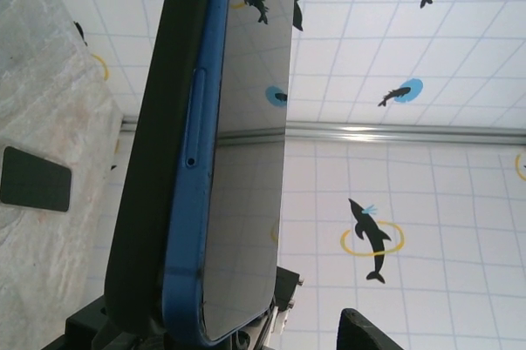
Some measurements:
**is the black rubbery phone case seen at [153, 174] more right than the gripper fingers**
Nope.

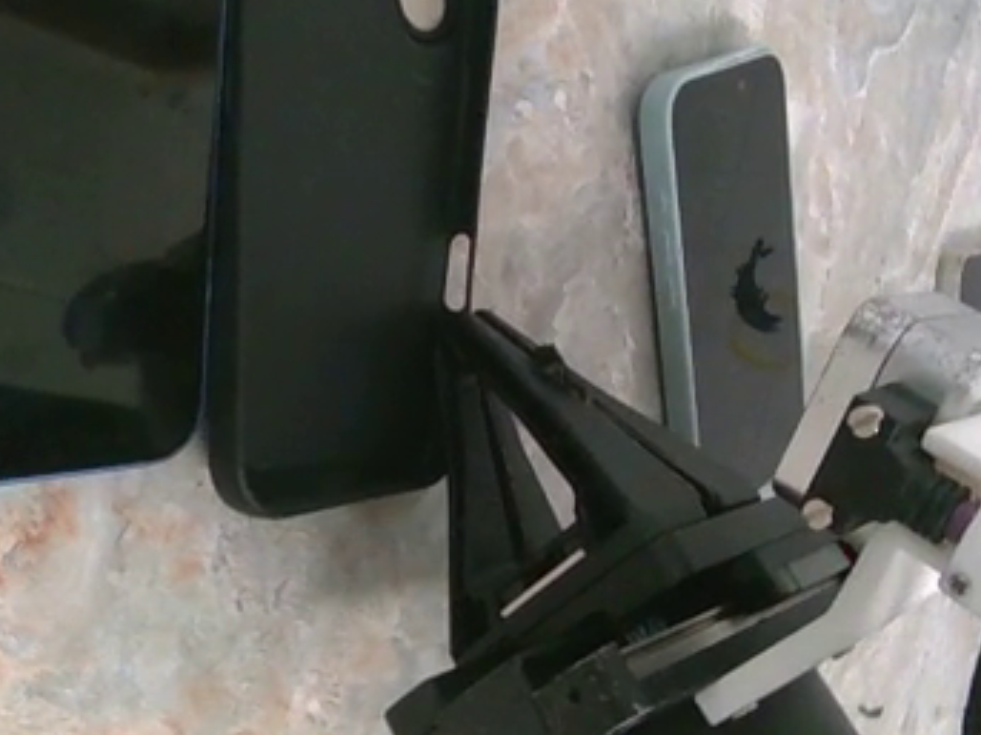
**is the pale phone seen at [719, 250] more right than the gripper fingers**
Yep.

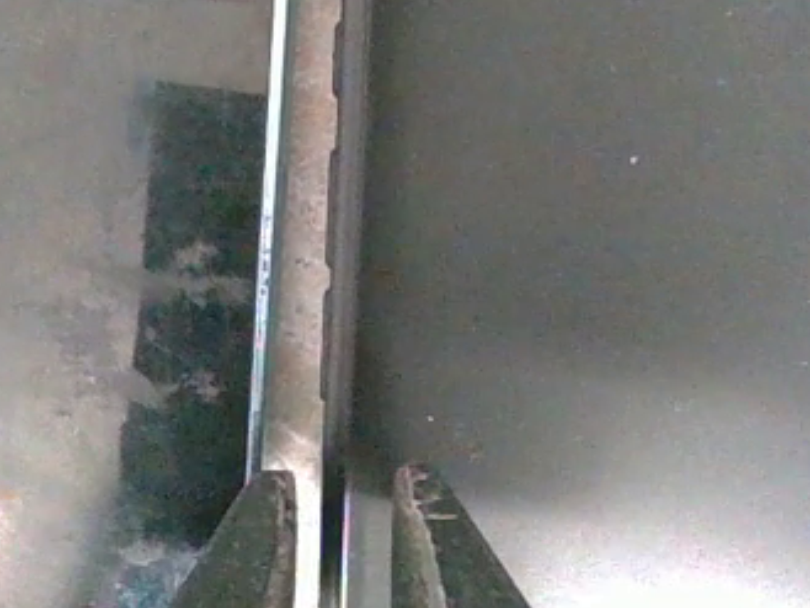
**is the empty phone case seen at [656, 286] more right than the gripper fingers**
Yep.

